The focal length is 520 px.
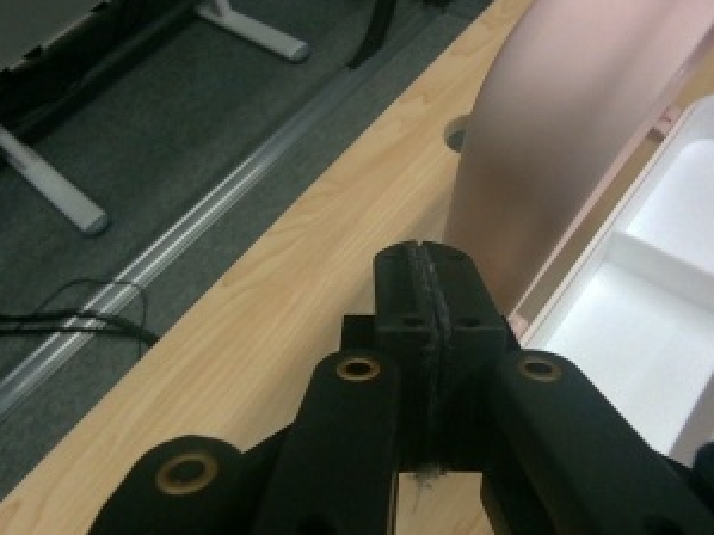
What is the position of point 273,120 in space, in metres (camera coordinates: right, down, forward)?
(-0.225, -0.397, 1.409)

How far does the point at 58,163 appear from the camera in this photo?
4.849 ft

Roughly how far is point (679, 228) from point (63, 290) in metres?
1.298

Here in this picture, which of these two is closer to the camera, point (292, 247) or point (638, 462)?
point (638, 462)

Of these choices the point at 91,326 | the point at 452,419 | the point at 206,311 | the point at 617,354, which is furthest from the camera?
the point at 91,326

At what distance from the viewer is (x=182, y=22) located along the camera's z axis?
174.2 centimetres

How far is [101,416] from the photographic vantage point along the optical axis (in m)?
0.371

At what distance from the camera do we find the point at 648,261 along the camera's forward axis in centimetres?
23.3

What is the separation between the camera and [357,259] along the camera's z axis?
1.327ft

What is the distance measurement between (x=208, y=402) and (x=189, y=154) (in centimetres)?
116.3

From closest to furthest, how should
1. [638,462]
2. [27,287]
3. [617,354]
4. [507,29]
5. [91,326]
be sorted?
[638,462] → [617,354] → [507,29] → [91,326] → [27,287]

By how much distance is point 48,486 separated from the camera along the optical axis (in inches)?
13.83

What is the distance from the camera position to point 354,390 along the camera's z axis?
0.071 metres

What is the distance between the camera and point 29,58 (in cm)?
173.2

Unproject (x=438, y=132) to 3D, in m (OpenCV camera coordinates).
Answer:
(0.072, -0.120, 0.460)

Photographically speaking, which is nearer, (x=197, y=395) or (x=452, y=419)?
(x=452, y=419)

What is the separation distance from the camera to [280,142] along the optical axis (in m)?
1.361

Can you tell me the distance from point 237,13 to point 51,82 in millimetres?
633

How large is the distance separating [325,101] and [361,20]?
353 millimetres

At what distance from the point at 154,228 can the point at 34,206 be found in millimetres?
389

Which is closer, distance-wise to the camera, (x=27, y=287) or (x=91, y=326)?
(x=91, y=326)

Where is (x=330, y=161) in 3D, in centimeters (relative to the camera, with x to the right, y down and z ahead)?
(-6.5, -26.5, 129.8)

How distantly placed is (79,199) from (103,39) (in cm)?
74.0
